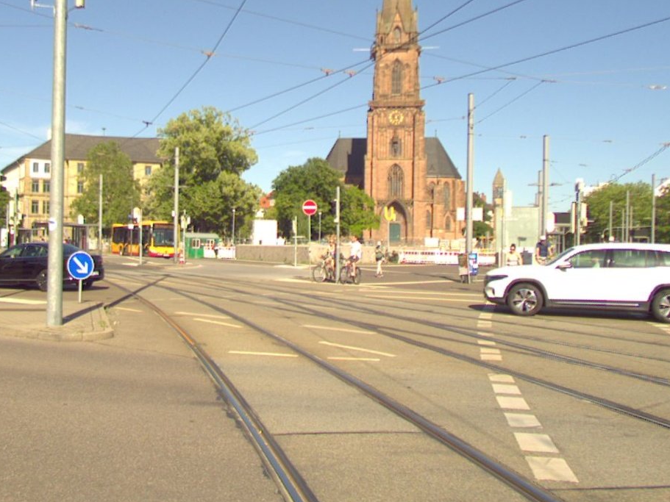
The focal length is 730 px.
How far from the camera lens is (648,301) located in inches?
655

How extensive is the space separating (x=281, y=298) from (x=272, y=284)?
27.0 ft

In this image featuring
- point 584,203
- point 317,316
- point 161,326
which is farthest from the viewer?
point 584,203

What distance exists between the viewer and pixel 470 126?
3171cm

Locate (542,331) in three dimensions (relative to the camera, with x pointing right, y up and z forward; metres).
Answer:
(3.61, -1.37, 13.85)

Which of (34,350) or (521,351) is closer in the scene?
(34,350)

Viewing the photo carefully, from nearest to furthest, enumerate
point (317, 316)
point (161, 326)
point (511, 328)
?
point (161, 326)
point (511, 328)
point (317, 316)

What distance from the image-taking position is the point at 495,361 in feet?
32.4

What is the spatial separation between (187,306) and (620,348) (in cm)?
947

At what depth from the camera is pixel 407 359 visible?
9759mm

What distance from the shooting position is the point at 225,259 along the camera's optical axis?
226 ft

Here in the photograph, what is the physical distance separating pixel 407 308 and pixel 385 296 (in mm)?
4469

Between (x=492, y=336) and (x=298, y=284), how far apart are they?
16.6 m

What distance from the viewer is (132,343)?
1030 centimetres

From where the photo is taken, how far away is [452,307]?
758 inches

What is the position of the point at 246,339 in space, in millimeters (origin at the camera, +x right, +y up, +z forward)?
(-1369, -1326, 11178)

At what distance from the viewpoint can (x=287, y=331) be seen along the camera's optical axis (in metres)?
12.6

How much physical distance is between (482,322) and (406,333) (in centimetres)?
314

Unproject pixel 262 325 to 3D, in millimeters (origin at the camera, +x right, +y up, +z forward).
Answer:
(-1346, -1336, 13455)

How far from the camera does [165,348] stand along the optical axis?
32.5 feet

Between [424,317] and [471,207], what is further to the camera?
[471,207]

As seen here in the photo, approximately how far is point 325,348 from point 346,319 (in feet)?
15.1

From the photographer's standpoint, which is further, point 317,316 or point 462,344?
point 317,316
